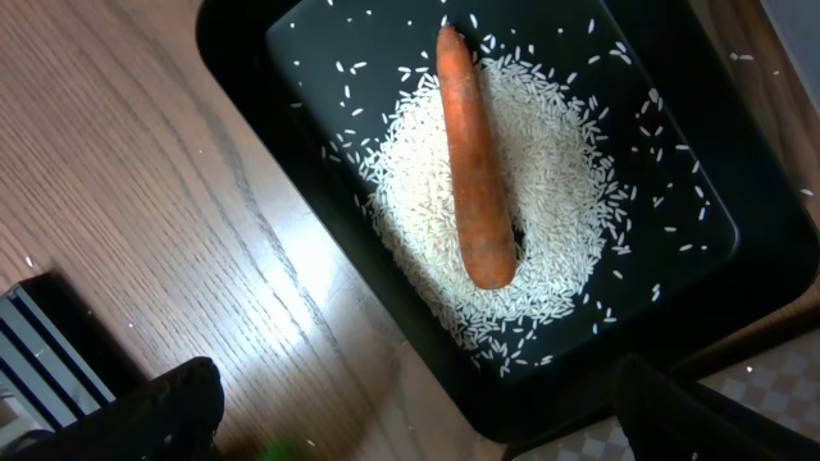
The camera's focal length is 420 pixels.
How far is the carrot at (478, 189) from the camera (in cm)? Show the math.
True size ≈ 12.9 cm
Edges: (455, 31), (493, 288)
Apparent size = √((493 - 455)² + (288 - 31)²) = 260 px
Depth = focal length · true size / apparent size = 420 · 12.9 / 260 = 20.8 cm
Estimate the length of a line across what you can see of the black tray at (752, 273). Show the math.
True size ≈ 18.7 cm
Edges: (339, 245), (700, 29)
Apparent size = √((700 - 339)² + (245 - 29)²) = 421 px
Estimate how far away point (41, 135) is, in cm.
25.1
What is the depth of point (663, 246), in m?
0.229
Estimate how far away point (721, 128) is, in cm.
19.4
